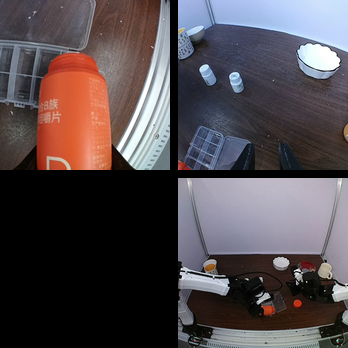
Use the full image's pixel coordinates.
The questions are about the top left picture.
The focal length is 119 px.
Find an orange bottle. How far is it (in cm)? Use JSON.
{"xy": [73, 117], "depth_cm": 6.0}
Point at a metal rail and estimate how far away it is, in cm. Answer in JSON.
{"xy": [155, 106], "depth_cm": 16.6}
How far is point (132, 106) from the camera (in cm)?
15.8
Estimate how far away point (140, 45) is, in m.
0.154
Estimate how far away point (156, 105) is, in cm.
16.6
